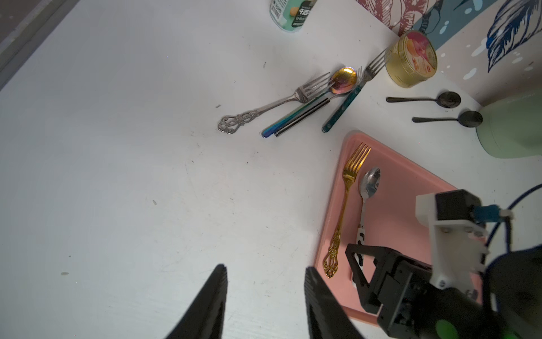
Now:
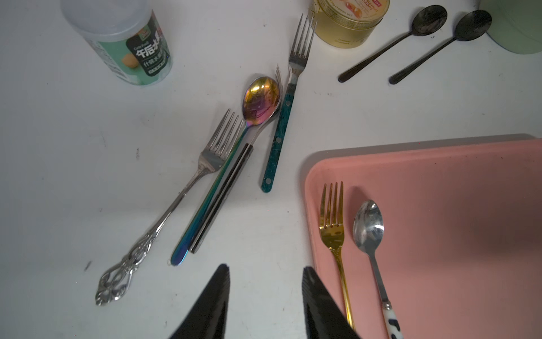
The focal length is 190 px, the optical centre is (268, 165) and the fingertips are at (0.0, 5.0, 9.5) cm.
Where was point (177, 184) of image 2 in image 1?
[279, 95]
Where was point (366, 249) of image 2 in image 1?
[363, 194]
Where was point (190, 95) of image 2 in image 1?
[304, 52]
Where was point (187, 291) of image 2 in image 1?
[263, 154]
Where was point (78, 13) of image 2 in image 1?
out of view
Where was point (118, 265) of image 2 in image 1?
[234, 117]
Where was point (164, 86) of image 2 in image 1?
[292, 37]
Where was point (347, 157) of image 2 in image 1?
[375, 141]
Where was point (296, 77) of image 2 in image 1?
[364, 81]
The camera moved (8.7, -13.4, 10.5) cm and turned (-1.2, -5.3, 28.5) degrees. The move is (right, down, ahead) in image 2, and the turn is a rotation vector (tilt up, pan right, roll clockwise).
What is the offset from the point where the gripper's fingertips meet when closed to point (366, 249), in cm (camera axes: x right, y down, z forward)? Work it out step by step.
Same point in image 1: (363, 194)
Lens distortion: small
With the camera's turn undone = (363, 194) rotated by (1.2, 5.3, -28.5) degrees = (387, 136)
Parallax in y = 136 - 249 = -113 px
Pixels from centre = 136 - 165 = -29 px
Depth = (focal length * move down - pixels from centre * move ahead) / parallax = (190 * (-13.4) - (-29) * 10.5) / (-113) = (-2546 - (-304.5)) / (-113) = -2241.5 / (-113) = 19.8 cm
Right of the camera ~ 10.2 cm
Down from the camera ~ 8.2 cm
Offset = (right, down, depth) - fingertips = (10.2, 8.2, 19.8) - (0.0, 5.0, 9.5) = (10.2, 3.2, 10.3) cm
If I closed now, would that point be between the fingertips? no
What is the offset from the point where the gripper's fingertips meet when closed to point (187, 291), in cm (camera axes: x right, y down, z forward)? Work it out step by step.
Same point in image 1: (263, 154)
Lens distortion: small
With the camera's turn undone = (263, 154) rotated by (1.2, 5.3, -28.5) degrees = (274, 150)
Parallax in y = 150 - 291 = -141 px
Pixels from centre = 150 - 165 = -15 px
Depth = (focal length * move down - pixels from centre * move ahead) / parallax = (190 * (-13.4) - (-15) * 10.5) / (-141) = (-2546 - (-157.5)) / (-141) = -2388.5 / (-141) = 16.9 cm
Right of the camera ~ -7.3 cm
Down from the camera ~ 10.5 cm
Offset = (right, down, depth) - fingertips = (-7.3, 10.5, 16.9) - (0.0, 5.0, 9.5) = (-7.3, 5.5, 7.4) cm
If I closed now, would that point be between the fingertips? no
